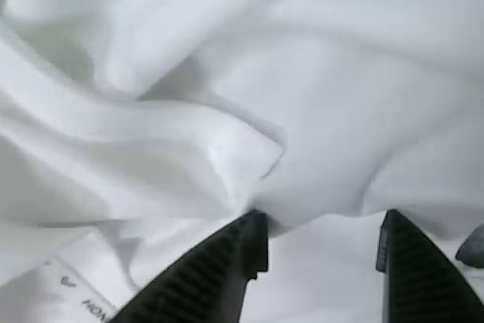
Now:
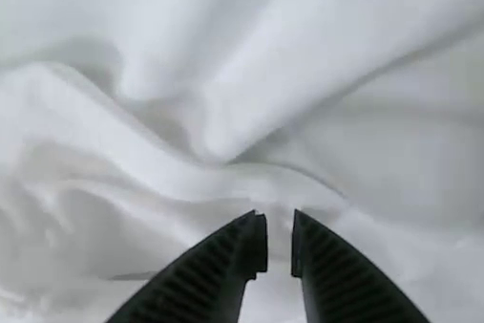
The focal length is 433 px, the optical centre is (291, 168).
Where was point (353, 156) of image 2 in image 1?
[288, 102]
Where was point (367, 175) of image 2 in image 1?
[303, 124]
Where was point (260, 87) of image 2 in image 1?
[179, 12]
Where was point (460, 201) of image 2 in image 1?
[405, 160]
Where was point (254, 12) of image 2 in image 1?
out of view
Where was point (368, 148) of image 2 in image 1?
[304, 94]
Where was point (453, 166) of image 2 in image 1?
[398, 120]
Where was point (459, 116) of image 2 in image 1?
[406, 61]
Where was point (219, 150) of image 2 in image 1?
[137, 85]
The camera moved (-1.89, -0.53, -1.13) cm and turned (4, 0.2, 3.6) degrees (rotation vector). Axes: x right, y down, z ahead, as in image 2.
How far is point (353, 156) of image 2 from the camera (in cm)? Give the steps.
Match in image 1: (288, 102)
Lens distortion: small
Without the rotation = (288, 102) rotated by (-4, -0.2, -3.6) degrees = (283, 133)
Shift in x = 283 - 353 = -70 px
Pixels from centre = 283 - 291 = -8 px
Depth = (focal length * move right - pixels from centre * move ahead) / shift = (433 * (-1.89) - (-8) * (-1.13)) / (-70) = (-818.37 - 9.04) / (-70) = -827.41 / (-70) = 11.8 cm
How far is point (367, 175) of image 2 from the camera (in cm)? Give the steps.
Match in image 1: (303, 124)
Lens distortion: small
Without the rotation = (303, 124) rotated by (-4, -0.2, -3.6) degrees = (300, 154)
Shift in x = 300 - 367 = -67 px
Pixels from centre = 300 - 291 = 9 px
Depth = (focal length * move right - pixels from centre * move ahead) / shift = (433 * (-1.89) - 9 * (-1.13)) / (-67) = (-818.37 - (-10.17)) / (-67) = -808.2 / (-67) = 12.1 cm
